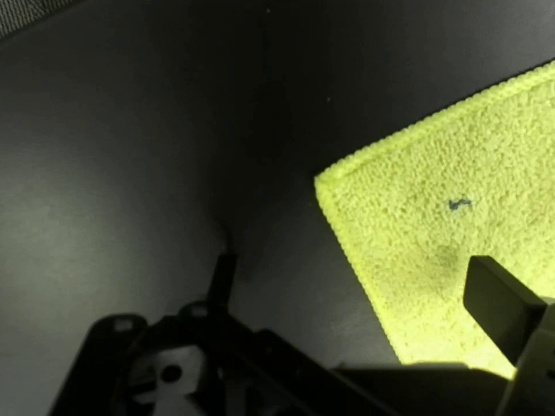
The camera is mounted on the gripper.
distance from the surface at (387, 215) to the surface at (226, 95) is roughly 7.2 cm
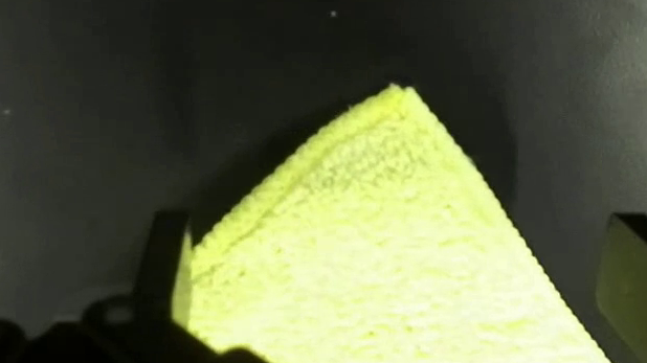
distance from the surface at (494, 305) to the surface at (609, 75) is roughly 6.1 cm
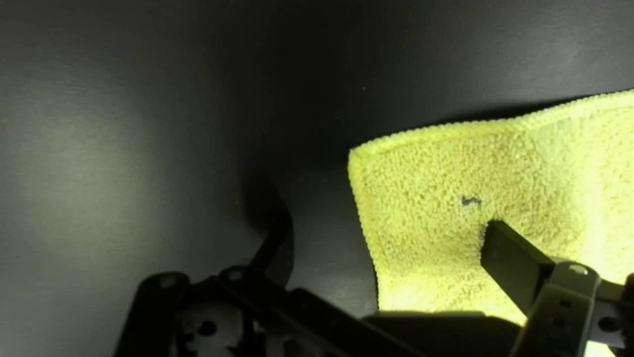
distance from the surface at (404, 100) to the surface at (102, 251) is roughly 13.5 cm
